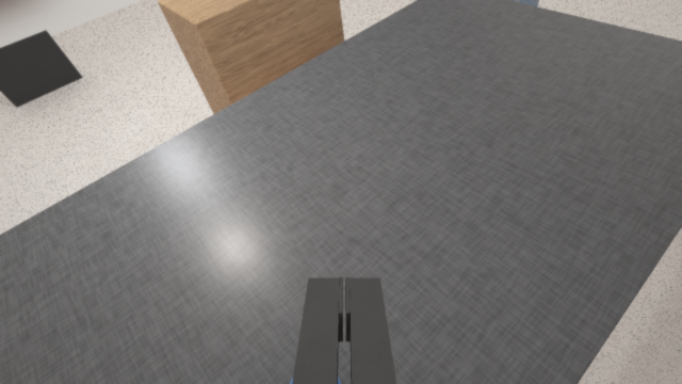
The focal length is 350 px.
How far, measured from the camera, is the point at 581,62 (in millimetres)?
727

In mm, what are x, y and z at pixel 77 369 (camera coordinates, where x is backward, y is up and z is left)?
(-450, -229, 340)

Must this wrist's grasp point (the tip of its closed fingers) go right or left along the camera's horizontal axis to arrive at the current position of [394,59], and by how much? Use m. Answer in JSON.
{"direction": "right", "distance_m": 0.126}

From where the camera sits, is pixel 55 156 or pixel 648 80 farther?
pixel 55 156

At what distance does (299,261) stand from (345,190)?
5.76 inches

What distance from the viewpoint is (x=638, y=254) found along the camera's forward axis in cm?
45.1

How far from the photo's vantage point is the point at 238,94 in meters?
1.727

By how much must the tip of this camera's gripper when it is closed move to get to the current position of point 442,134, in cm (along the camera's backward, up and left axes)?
(-49.1, 14.7, -18.5)

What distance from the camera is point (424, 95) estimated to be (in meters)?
0.724

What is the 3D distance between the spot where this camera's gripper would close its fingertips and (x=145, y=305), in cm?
46.0

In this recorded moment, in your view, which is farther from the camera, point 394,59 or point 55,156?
point 55,156

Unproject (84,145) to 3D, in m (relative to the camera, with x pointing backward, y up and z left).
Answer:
(-2.204, 0.293, 1.617)

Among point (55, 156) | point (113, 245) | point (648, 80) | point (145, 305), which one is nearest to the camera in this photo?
point (145, 305)

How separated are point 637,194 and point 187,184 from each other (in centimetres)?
73.0

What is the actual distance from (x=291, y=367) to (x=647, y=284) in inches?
54.90

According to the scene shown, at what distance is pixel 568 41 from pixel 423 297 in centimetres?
70.4

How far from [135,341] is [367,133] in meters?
0.493

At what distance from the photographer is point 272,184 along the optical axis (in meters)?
0.618

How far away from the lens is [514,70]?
2.421 feet

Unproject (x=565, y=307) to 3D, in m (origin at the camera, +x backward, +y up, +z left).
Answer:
(-0.421, -0.139, -0.271)

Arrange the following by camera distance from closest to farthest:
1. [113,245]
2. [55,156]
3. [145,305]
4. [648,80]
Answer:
[145,305] < [113,245] < [648,80] < [55,156]

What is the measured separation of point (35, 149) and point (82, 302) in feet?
7.823

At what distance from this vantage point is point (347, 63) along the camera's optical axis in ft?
2.769

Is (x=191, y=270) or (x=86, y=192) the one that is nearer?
(x=191, y=270)

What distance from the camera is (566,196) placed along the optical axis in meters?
0.521

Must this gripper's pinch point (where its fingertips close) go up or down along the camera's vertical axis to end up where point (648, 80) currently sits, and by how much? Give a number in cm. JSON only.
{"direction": "up", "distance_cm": 25.4}

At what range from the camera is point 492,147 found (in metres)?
0.605
